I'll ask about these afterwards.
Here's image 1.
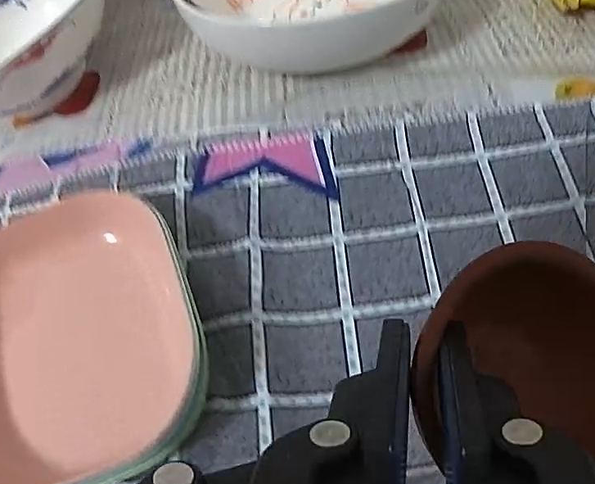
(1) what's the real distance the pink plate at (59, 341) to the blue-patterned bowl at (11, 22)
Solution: 301 millimeters
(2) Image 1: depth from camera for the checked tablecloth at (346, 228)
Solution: 254 millimeters
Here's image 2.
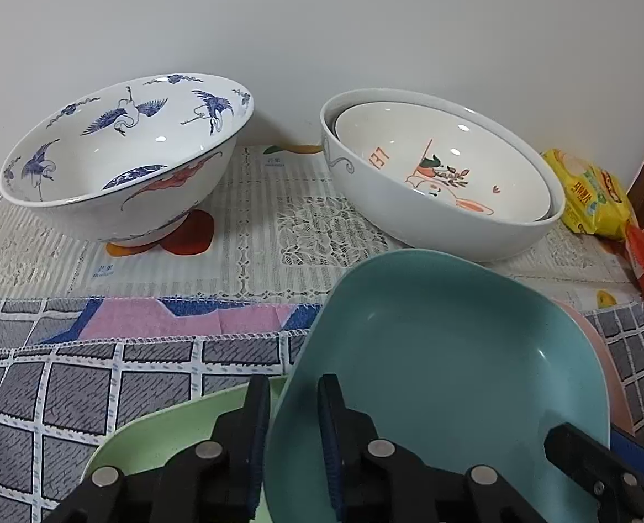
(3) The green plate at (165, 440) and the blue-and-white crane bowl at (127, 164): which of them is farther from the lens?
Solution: the blue-and-white crane bowl
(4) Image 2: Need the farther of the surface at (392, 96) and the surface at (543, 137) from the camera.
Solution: the surface at (543, 137)
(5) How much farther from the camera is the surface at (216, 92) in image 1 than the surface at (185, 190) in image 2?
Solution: 150 millimeters
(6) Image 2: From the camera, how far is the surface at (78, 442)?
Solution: 113 millimeters
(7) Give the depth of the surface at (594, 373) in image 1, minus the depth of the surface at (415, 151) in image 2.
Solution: -191 millimeters
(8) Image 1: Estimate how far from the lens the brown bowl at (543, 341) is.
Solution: 122 millimeters
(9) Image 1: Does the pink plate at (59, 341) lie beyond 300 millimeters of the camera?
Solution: nope
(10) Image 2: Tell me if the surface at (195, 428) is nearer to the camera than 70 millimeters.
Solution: nope
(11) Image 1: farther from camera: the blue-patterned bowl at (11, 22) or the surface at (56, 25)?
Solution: the blue-patterned bowl at (11, 22)
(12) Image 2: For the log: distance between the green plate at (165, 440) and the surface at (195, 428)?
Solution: 15 millimeters
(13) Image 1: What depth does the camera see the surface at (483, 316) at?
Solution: 124 millimeters
